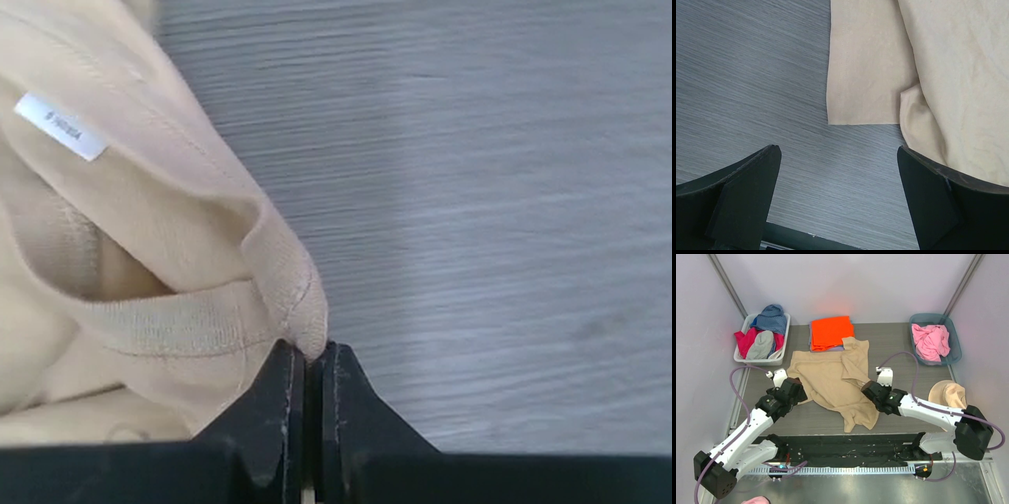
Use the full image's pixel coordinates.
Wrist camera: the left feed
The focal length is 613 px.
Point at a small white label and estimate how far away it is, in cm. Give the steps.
Pixel: (60, 126)
Edges: (22, 98), (100, 154)
Apparent span = sqrt((100 - 22)**2 + (154 - 98)**2) = 96 px
Real span ~ 3.0 cm
Distance from the camera = focal length * real span / apparent span = 613 * 3.0 / 96 = 19.2 cm
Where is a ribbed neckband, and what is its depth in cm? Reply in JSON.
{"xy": [164, 325], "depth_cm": 18.7}
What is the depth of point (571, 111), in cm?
24.0
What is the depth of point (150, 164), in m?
0.18
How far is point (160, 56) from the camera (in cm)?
18.8
